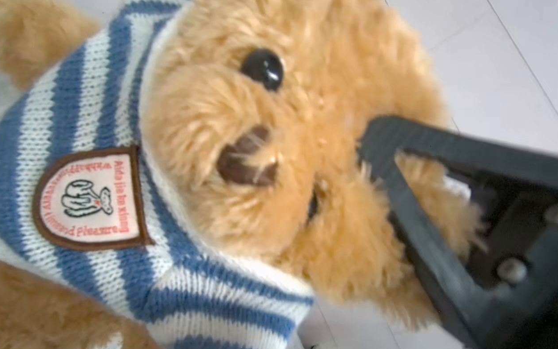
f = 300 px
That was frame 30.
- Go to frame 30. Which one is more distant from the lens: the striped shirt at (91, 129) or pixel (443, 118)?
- Pixel (443, 118).
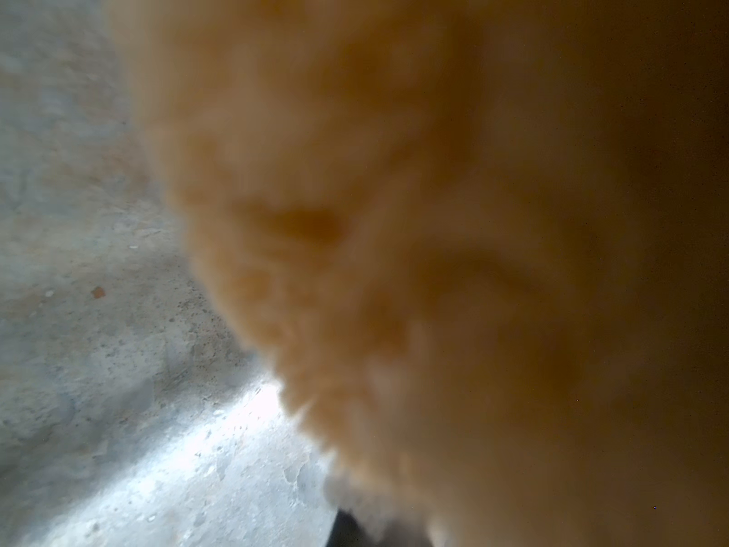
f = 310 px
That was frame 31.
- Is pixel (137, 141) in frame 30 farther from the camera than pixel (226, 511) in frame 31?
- Nope.
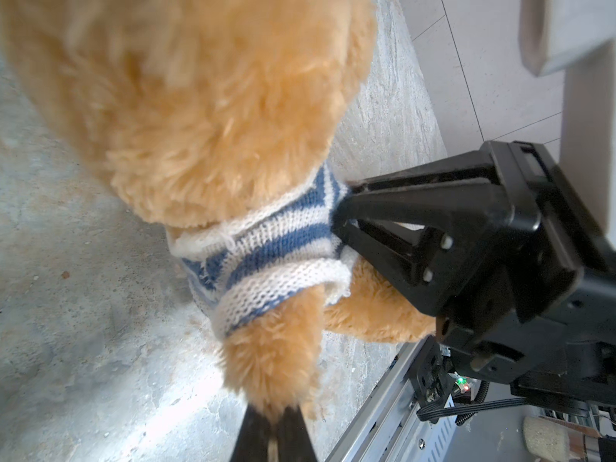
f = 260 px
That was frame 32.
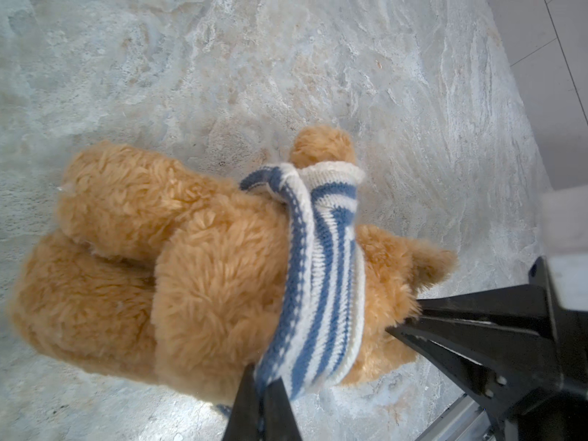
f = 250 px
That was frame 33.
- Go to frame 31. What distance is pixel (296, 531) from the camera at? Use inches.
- 6.2 inches.
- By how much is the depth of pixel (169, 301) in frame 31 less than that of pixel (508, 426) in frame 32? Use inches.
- 15.0 inches.
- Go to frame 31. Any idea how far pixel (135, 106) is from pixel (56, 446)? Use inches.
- 4.6 inches.
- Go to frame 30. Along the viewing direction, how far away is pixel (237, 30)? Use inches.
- 3.6 inches.
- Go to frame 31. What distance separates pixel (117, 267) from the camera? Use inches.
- 4.6 inches.
